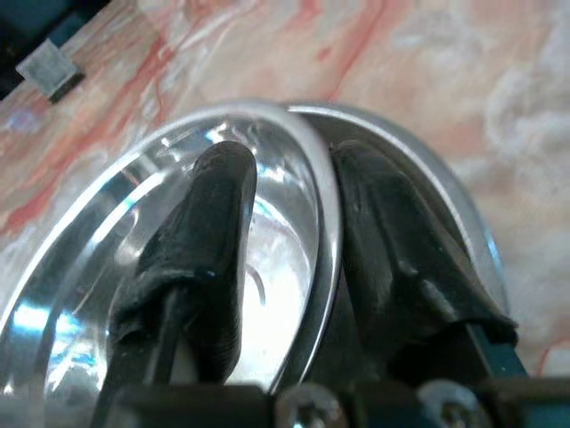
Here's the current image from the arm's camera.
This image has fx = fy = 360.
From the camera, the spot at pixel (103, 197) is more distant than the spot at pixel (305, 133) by 6.2 cm.
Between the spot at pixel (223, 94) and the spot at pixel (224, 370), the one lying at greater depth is the spot at pixel (223, 94).
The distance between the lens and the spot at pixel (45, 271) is 16.1 cm.
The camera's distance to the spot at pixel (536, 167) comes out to 13.0 cm.
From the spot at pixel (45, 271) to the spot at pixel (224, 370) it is 13.1 cm.
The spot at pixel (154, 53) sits 43.7 cm from the camera.
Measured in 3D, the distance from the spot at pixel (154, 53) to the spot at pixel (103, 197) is 33.4 cm.
